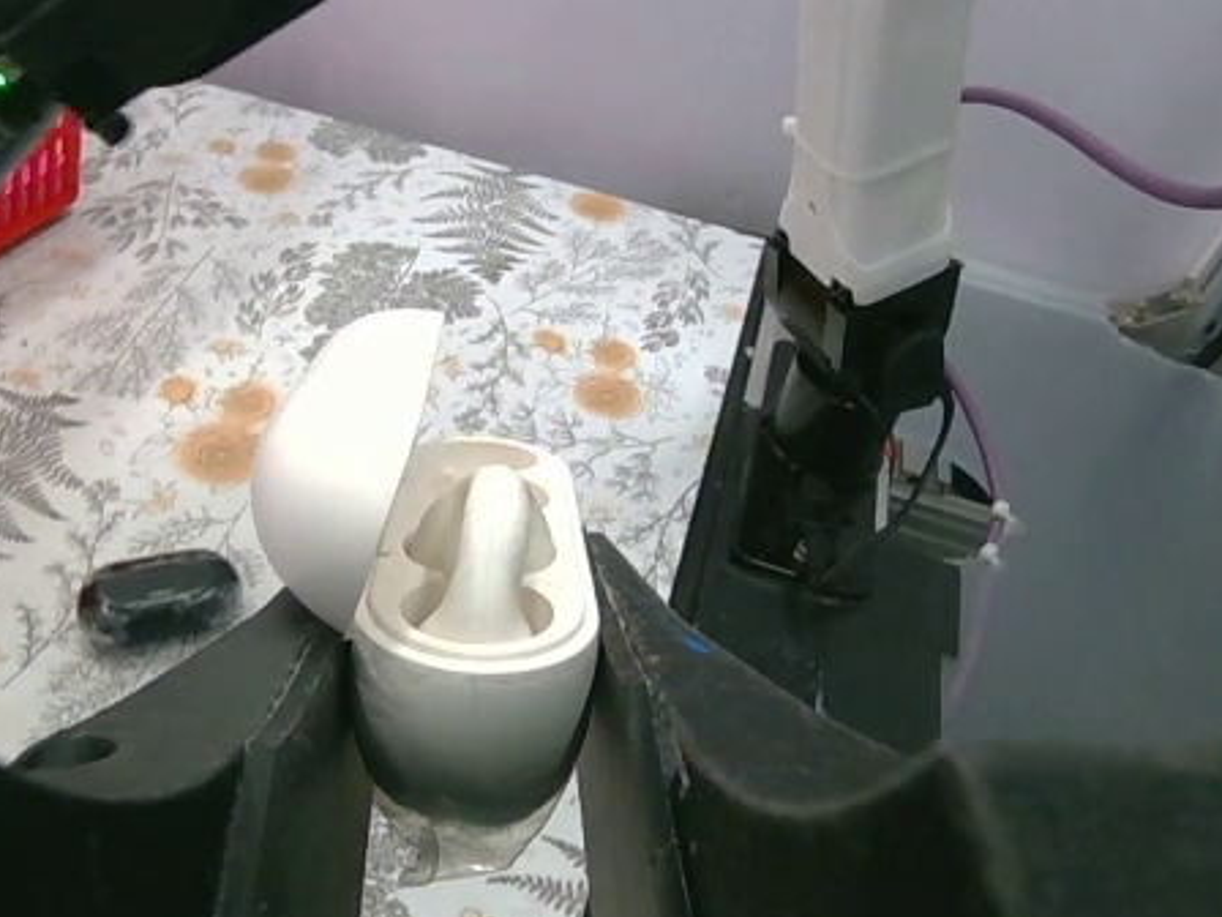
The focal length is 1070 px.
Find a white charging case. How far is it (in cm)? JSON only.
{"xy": [437, 549], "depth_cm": 11.4}
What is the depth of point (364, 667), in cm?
10.2
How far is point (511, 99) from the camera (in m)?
0.834
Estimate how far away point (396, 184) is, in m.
0.775
